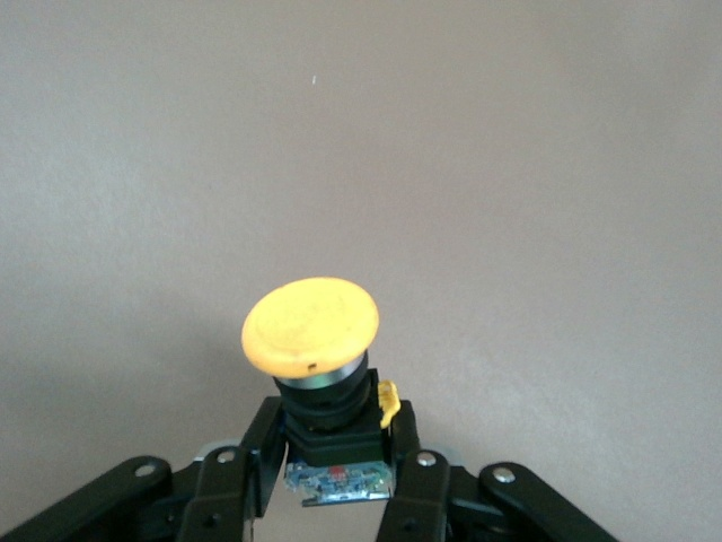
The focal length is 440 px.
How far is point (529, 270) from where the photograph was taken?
287 mm

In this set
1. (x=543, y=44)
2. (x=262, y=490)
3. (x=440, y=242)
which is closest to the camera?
(x=262, y=490)

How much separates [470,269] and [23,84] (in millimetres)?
304

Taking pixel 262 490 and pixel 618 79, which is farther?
pixel 618 79

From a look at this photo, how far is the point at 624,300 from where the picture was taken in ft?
0.96

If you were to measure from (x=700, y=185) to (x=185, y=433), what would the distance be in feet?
1.27

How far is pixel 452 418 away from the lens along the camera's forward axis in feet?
0.85

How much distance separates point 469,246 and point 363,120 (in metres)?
0.11

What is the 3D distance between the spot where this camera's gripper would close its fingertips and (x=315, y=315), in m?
0.07

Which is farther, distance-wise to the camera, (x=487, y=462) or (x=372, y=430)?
(x=487, y=462)

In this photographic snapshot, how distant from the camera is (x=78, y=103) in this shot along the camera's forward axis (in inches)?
10.70

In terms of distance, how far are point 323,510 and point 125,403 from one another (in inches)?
4.87

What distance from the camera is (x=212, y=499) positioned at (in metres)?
0.09

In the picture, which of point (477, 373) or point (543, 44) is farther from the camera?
point (543, 44)

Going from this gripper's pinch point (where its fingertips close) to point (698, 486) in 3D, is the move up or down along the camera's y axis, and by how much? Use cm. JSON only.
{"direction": "down", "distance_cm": 6.8}

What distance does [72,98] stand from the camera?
27.2cm

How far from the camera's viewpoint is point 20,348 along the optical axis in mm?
238

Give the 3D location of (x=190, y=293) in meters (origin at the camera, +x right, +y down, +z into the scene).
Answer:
(-0.102, 0.010, 0.256)

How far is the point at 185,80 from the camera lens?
28.4 cm

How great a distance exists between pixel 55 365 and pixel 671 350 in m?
0.38

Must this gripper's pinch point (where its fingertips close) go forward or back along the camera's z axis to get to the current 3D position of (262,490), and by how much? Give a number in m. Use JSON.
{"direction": "back", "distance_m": 0.038}

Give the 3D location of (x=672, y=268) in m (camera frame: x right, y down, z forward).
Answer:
(0.214, -0.005, 0.301)

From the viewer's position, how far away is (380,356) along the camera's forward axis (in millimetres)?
263

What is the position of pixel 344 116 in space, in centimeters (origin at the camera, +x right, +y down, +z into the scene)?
(-1.3, -10.7, 29.4)

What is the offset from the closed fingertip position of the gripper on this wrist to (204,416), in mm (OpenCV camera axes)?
(-79, 16, 78)

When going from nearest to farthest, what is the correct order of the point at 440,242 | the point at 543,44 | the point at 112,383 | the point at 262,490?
the point at 262,490 < the point at 112,383 < the point at 440,242 < the point at 543,44

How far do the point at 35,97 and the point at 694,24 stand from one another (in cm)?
48.5
